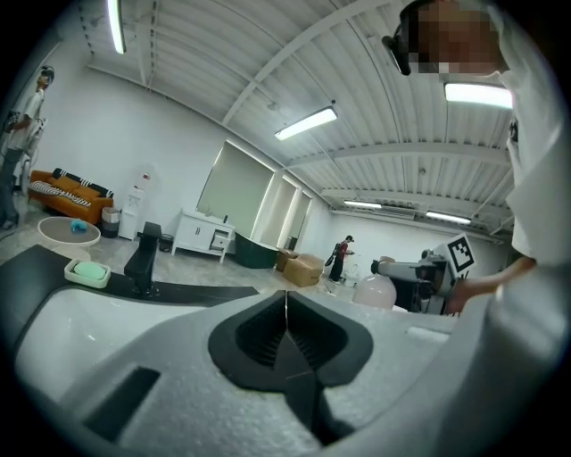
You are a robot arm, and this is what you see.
From the lens, the spot at 164,236 is about 1.9 m away.
From the lens, the spot at 391,246 is about 3.8 m away.
From the lens, the spot at 236,247 is about 3.0 m away.
From the lens, the spot at 162,243 is about 1.9 m away.
From the lens, the spot at 387,285 is about 0.2 m away.
From the lens, the spot at 221,158 is about 2.7 m away.
The photo places the spot at 167,189 at a depth of 2.1 m.
As the crow flies, the spot at 164,236 to the spot at 391,246 is 6.0 m.
